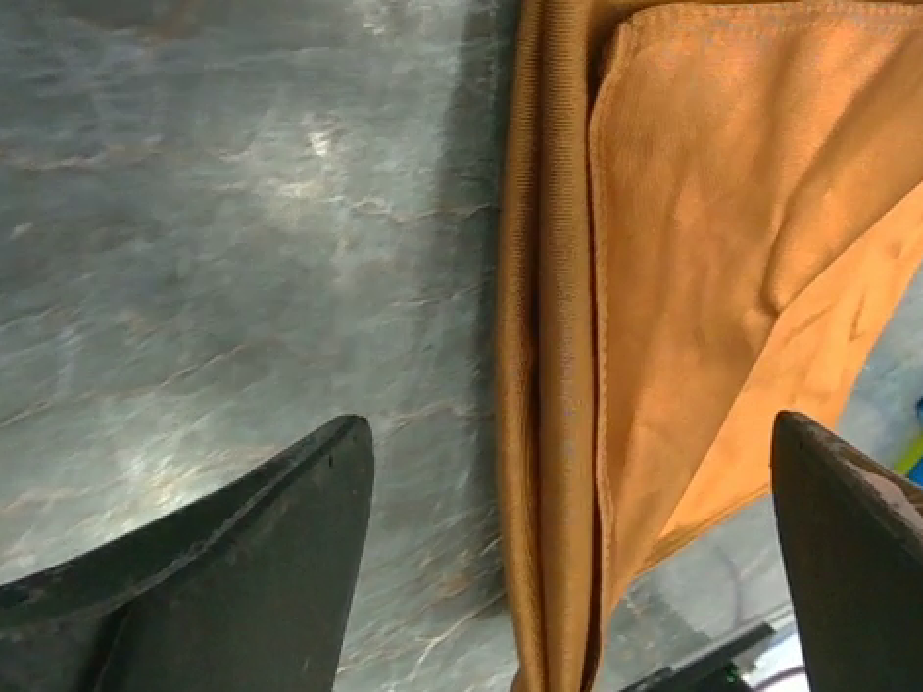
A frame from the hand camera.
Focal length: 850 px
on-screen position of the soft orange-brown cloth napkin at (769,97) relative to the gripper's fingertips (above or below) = above
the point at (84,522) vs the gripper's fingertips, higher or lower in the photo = lower
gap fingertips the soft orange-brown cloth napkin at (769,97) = 9.4 centimetres
